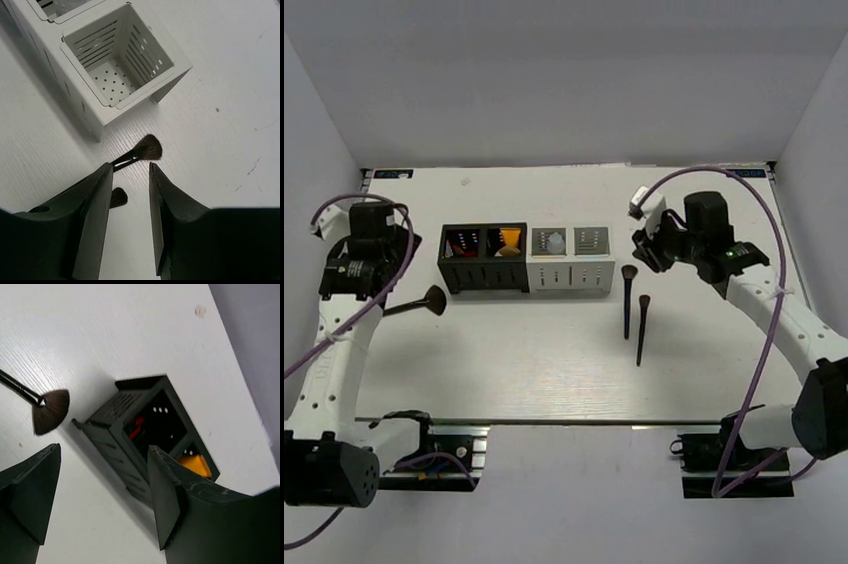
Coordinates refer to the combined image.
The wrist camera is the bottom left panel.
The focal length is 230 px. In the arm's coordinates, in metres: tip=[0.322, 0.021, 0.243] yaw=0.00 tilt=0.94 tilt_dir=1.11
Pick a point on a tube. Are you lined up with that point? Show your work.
Tube: pixel (196, 464)
Spot straight below the gripper: (29, 425)
Gap right in the image: about 0.213 m
Gap up in the image: about -0.059 m
Image right, in the arm's axes = (cos(yaw), sin(yaw)) = (cos(0.00), sin(0.00)) = (1.000, 0.000)
Image up, in the arm's axes = (-sin(yaw), cos(yaw)) = (0.000, 1.000)
Move = gap right * image right + gap up * image up = 0.213 * (1.000, 0.000) + (-0.059) * (0.000, 1.000) = (0.213, -0.059) m
Goal = tip + move = (0.322, 0.021) + (0.213, -0.059) = (0.535, -0.038) m
Distance to move = sqrt(0.213^2 + (-0.059)^2) = 0.221 m
Lined up (within 0.02 m)? 0.221 >= 0.02, so no
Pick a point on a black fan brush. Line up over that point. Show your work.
Black fan brush: pixel (50, 412)
Spot straight below the gripper: (29, 425)
Gap right in the image: about 0.030 m
Gap up in the image: about 0.019 m
Image right, in the arm's axes = (cos(yaw), sin(yaw)) = (cos(0.00), sin(0.00)) = (1.000, 0.000)
Image up, in the arm's axes = (-sin(yaw), cos(yaw)) = (0.000, 1.000)
Move = gap right * image right + gap up * image up = 0.030 * (1.000, 0.000) + 0.019 * (0.000, 1.000) = (0.030, 0.019) m
Goal = tip + move = (0.322, 0.021) + (0.030, 0.019) = (0.352, 0.040) m
Distance to move = sqrt(0.030^2 + 0.019^2) = 0.036 m
Lined up before moving (within 0.02 m)? 0.036 >= 0.02, so no
